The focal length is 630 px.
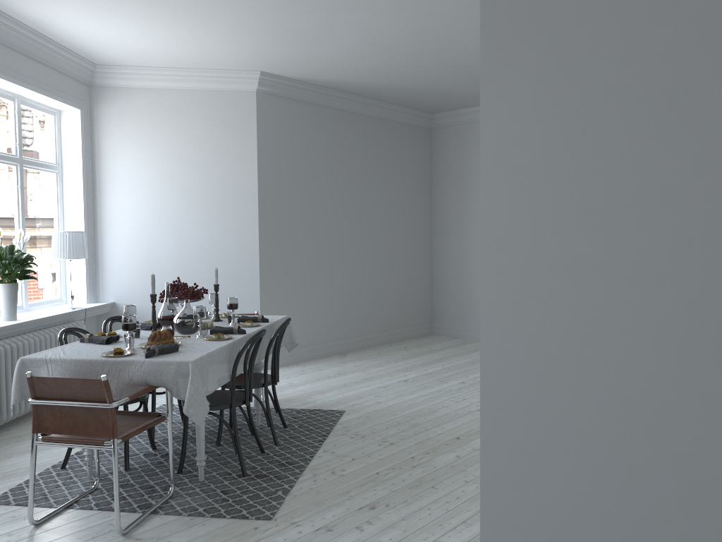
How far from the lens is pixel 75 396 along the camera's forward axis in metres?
3.18

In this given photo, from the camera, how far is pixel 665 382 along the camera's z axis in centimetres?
131

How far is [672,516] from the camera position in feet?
4.32

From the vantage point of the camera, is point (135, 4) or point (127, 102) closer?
point (135, 4)

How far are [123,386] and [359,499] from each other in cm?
148

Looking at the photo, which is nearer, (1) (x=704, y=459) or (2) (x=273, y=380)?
(1) (x=704, y=459)

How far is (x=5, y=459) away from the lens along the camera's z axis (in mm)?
4316

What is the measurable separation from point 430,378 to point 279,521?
355 cm

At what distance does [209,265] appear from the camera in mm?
7009

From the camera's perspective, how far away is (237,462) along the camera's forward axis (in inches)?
165

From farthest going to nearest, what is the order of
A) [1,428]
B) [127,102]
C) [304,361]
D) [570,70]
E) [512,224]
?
[304,361]
[127,102]
[1,428]
[512,224]
[570,70]

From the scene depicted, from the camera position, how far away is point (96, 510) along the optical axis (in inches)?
137

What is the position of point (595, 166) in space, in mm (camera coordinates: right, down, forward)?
(520, -231, 1388)

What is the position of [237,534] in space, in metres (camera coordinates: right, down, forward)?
(-0.63, 1.34, 3.18)

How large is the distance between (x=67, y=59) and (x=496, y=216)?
5.87 meters

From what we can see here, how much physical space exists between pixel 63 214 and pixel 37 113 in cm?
104

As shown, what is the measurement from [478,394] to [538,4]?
4919mm

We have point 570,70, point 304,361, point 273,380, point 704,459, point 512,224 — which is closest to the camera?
point 704,459

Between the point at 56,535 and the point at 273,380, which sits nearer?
the point at 56,535

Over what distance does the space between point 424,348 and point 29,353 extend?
16.1ft

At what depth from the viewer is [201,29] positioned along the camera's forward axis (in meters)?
5.49

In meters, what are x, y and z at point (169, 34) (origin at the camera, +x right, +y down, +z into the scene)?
(-1.73, -2.13, 5.64)

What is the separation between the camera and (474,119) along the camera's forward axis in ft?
29.5
